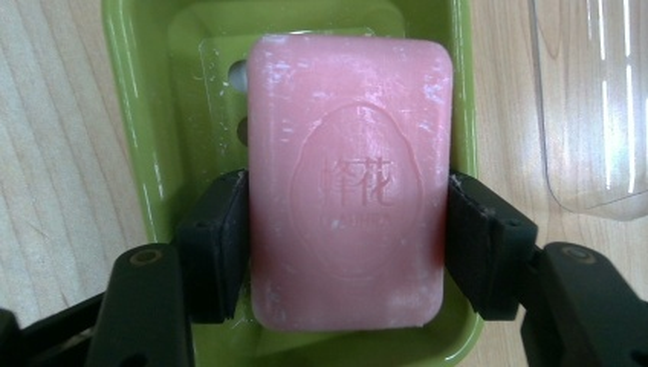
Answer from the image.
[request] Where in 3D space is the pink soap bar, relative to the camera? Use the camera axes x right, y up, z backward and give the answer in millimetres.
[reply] (5, 18, -67)
